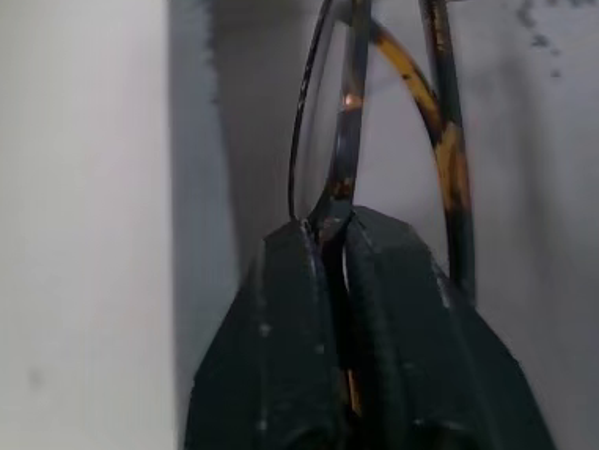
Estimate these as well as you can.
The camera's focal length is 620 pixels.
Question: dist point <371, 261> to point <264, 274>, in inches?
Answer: I get 0.5 in.

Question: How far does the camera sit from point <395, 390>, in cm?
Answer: I'd say 6.1 cm.

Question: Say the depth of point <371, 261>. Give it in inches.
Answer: It's 3.0 in away.

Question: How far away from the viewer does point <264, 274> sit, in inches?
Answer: The camera is 3.0 in from point <264, 274>.

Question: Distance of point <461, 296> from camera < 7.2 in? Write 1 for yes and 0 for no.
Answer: 1

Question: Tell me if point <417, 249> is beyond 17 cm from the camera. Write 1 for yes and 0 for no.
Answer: 0

